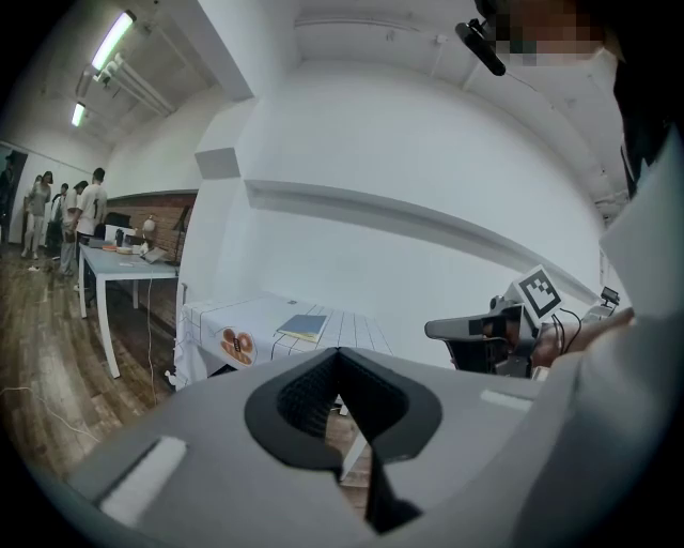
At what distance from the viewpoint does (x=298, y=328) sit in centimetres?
59.0

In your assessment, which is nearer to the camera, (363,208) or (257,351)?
(257,351)

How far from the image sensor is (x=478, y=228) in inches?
34.42

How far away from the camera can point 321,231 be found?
1.04m

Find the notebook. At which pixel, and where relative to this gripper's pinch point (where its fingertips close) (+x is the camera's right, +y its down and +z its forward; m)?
(305, 326), offset (-0.154, 0.166, 0.505)

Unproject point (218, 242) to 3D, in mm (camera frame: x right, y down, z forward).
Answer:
(-788, -189, 877)

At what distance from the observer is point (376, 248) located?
101.8 cm

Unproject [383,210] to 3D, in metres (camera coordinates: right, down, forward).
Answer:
(0.274, -0.410, 1.016)

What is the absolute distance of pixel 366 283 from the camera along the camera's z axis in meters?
1.02

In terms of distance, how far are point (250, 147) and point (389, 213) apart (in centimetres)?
105.0

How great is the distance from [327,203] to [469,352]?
3.489 feet

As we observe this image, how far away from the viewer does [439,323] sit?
0.670ft

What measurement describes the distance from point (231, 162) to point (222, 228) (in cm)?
43.7

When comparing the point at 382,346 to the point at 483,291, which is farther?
the point at 483,291

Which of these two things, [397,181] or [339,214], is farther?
[339,214]

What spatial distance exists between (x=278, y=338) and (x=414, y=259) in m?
0.91

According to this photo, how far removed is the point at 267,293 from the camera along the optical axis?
3.275ft

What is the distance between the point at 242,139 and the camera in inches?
29.36
